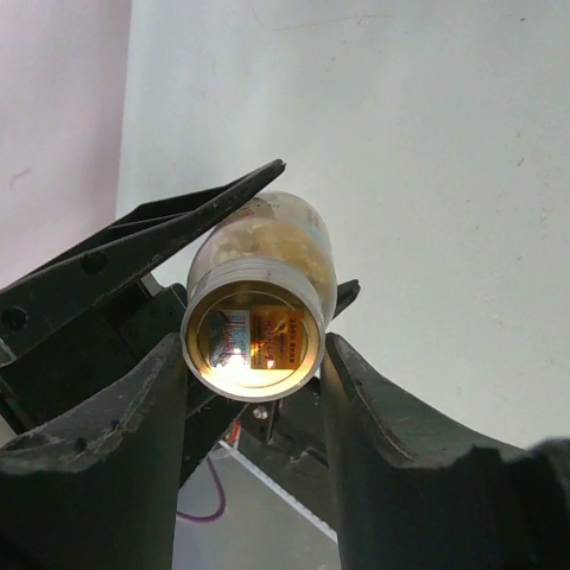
Prompt: How distant is the bottle from the gripper fingertips?
Response: 2.4 centimetres

